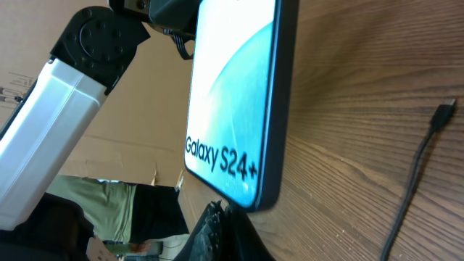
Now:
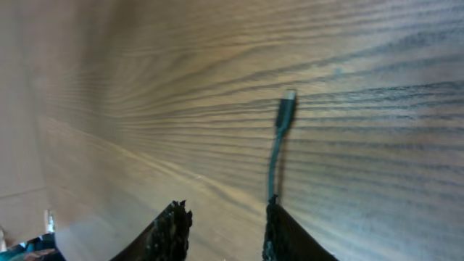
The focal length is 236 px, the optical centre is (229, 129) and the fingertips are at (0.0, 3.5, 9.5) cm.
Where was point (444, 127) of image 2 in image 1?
out of view
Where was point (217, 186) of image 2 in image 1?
[359, 168]
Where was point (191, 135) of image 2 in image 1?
[346, 127]
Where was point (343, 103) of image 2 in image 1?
out of view
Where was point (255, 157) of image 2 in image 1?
[405, 150]
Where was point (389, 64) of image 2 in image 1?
out of view
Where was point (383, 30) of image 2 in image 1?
out of view
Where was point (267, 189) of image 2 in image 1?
[409, 176]
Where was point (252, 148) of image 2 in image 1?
[405, 142]
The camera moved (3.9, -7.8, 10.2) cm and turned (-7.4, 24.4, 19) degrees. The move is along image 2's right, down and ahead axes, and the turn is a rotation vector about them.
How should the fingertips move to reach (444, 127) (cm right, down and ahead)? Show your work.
In image 1: out of view, so can't triangulate
Depth ≈ 11.6 cm
Right of the camera = (x - centre x) · depth / focal length = (444 - 229) · 11.6 / 236 = 10.6 cm
Down from the camera = (y - centre y) · depth / focal length = (127 - 129) · 11.6 / 236 = -0.1 cm
From the fingertips = (right, down, depth) - fingertips = (10.6, -0.1, 11.6) - (0.0, 3.5, 9.5) = (10.6, -3.6, 2.1) cm
Would the fingertips close on that exact spot? no
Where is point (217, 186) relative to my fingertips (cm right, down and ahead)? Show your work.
In image 1: (359, 168)
Lens distortion: small
Corrected for the turn = (359, 168) rotated by (7.4, -24.4, -19) degrees = (249, 111)
Disparity in y = 111 - 186 = -75 px
Pixels from centre = 111 - 129 = -18 px
Depth = (focal length · move down - pixels from centre · move ahead) / disparity = (236 · (-7.8) - (-18) · 10.2) / (-75) = (-1840.8 - (-183.6)) / (-75) = -1657.2 / (-75) = 22.1 cm
Right of the camera = (x - centre x) · depth / focal length = (217 - 229) · 22.1 / 236 = -1.1 cm
Down from the camera = (y - centre y) · depth / focal length = (186 - 129) · 22.1 / 236 = 5.3 cm
From the fingertips = (right, down, depth) - fingertips = (-1.1, 5.3, 22.1) - (0.0, 3.5, 9.5) = (-1.1, 1.8, 12.6) cm
Would the fingertips close on that exact spot? no
